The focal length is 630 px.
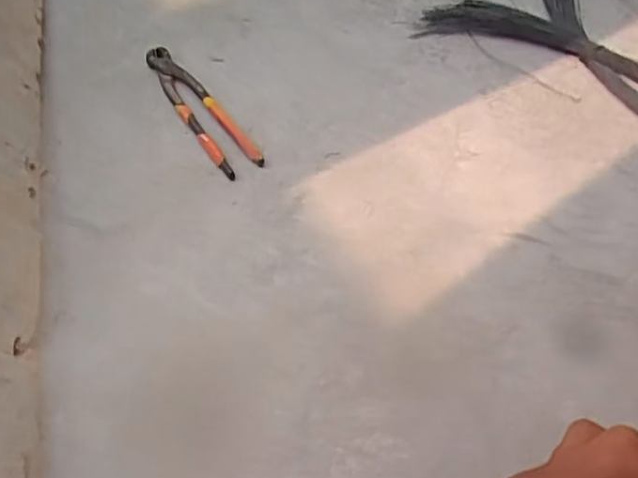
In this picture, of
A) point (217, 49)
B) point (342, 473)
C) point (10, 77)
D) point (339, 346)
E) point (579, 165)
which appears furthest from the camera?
point (217, 49)

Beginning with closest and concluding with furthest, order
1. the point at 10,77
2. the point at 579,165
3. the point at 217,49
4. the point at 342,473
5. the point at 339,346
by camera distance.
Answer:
1. the point at 342,473
2. the point at 339,346
3. the point at 10,77
4. the point at 579,165
5. the point at 217,49

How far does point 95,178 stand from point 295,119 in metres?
0.230

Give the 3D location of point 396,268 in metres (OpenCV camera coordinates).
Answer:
(0.074, 0.027, 0.611)

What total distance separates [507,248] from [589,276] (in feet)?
0.269

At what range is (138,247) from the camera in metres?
0.606

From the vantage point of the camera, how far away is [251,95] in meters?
0.741

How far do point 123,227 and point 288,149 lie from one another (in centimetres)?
19.7

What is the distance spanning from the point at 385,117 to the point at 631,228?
287mm

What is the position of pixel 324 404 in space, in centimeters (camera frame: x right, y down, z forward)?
(0.4, 13.4, 53.1)

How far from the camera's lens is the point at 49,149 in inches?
26.18

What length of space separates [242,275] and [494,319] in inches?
9.30

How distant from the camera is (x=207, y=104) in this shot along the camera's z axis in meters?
0.716

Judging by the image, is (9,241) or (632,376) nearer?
(9,241)

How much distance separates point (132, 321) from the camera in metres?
0.562

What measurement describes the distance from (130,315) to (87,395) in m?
0.077

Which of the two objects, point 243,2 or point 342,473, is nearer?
point 342,473

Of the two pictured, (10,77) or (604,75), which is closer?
(10,77)

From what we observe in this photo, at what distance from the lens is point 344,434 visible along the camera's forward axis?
521mm

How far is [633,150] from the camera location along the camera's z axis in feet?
2.398

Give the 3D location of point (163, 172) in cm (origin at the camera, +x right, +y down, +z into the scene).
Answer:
(-16.5, -7.1, 66.4)

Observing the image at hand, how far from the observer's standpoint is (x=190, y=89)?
28.40 inches

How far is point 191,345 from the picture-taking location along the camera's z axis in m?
0.551
